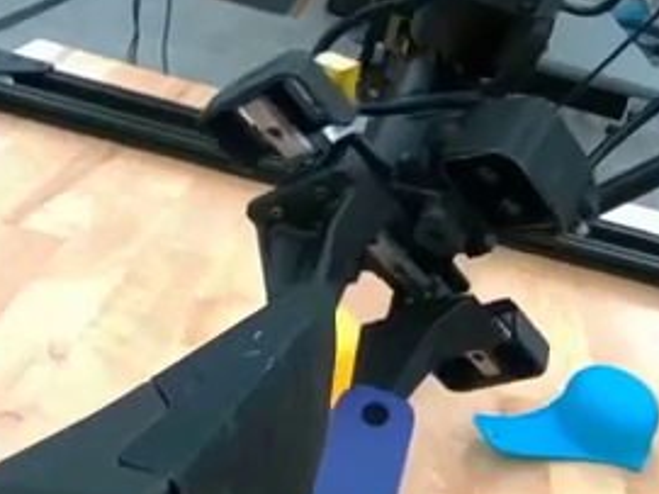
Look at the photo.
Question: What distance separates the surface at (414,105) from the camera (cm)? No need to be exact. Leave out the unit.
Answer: 33

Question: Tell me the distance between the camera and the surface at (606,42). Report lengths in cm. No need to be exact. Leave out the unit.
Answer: 122

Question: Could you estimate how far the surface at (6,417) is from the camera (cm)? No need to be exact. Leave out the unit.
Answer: 42

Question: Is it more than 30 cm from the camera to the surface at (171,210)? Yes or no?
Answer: Yes

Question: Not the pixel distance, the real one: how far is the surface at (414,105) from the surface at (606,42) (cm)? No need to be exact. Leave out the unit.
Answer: 102

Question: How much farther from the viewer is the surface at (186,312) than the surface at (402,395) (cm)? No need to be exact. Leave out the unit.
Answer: 21

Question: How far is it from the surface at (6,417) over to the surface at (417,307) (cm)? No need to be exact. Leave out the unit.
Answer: 22

